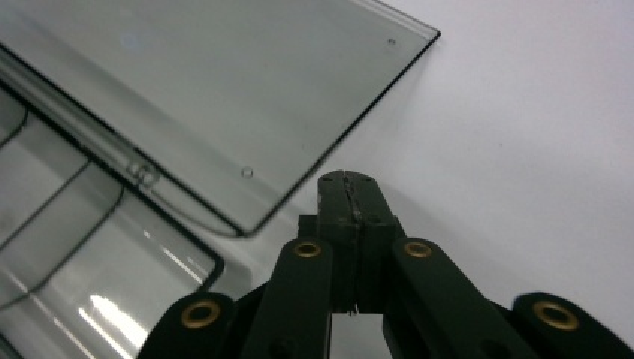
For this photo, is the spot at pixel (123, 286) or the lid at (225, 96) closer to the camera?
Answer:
The spot at pixel (123, 286)
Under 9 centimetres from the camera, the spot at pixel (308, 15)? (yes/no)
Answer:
No
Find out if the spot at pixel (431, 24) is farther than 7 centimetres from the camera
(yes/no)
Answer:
Yes
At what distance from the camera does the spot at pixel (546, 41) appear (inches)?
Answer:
Around 5.6 inches
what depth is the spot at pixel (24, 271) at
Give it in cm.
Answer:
Around 11.8 centimetres
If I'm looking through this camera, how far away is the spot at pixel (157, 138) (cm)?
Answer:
Around 11.9 centimetres
